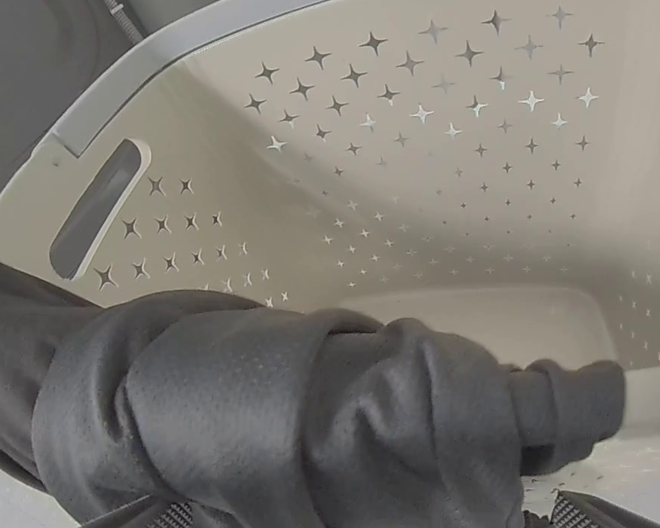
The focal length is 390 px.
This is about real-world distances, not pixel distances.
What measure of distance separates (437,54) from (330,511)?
26.6 cm

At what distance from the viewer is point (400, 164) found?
32.1cm

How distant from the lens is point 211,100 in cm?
29.0

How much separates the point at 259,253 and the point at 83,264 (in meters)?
0.18

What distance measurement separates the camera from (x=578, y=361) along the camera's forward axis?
0.34m

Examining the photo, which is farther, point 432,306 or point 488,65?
point 432,306

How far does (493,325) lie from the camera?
394 mm

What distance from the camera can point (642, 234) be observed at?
10.10 inches

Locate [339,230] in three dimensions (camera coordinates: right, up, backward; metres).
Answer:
(0.009, 0.035, -0.397)

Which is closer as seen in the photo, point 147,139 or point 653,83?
point 653,83

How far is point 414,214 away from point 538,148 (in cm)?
12.7

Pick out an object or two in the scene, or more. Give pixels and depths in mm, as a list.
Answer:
- garment (287, 427): 70 mm

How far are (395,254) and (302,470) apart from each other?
0.36 meters

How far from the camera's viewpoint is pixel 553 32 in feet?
0.68

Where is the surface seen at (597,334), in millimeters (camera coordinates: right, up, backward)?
(271, -68, -341)

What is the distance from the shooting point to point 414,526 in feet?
0.25

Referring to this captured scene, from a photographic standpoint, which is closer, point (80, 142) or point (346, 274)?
point (80, 142)

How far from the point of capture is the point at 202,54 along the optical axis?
0.27m
